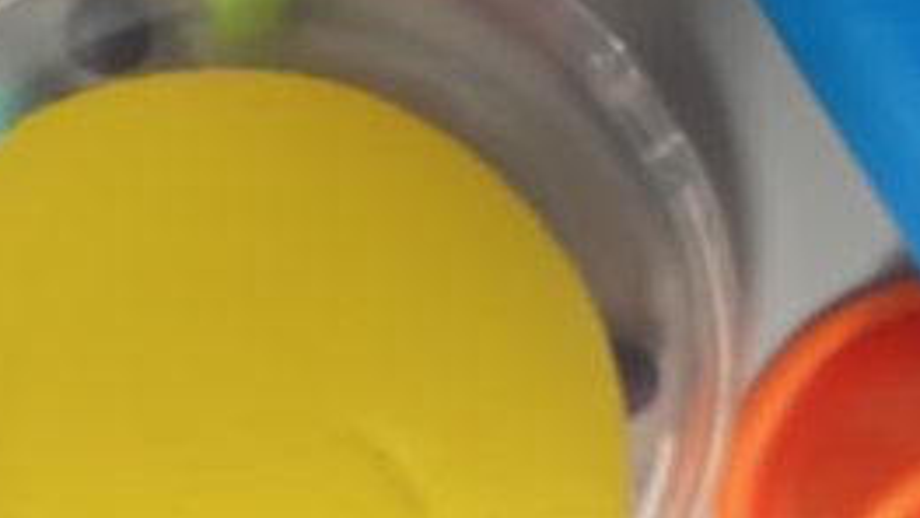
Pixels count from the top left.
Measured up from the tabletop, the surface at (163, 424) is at 59 millimetres.
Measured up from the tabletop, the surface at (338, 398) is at 56 millimetres.
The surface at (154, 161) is 44 millimetres above the tabletop.
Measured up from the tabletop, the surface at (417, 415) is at 55 millimetres.
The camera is 166 millimetres above the tabletop.
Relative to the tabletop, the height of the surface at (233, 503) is 61 millimetres.
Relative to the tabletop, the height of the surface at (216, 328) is 55 millimetres.
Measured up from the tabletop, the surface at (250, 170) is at 45 millimetres.
